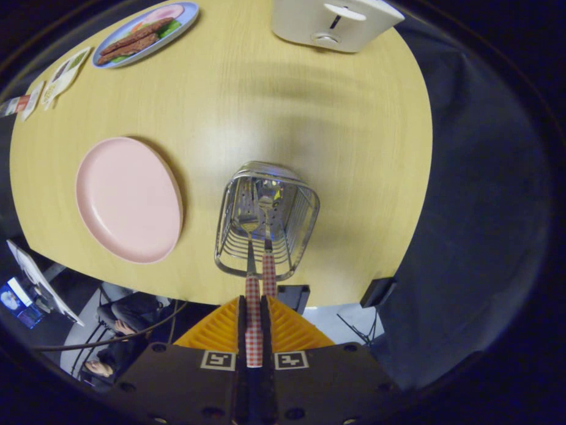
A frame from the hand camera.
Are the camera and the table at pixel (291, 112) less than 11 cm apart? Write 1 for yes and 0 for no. 0
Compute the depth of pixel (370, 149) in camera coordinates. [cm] approx. 23.8 cm
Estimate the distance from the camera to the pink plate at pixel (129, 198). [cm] approx. 22.2 cm
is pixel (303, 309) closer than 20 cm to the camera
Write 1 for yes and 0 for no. 0
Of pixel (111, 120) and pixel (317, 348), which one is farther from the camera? pixel (111, 120)
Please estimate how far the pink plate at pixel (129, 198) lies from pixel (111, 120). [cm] approx. 14.7 cm
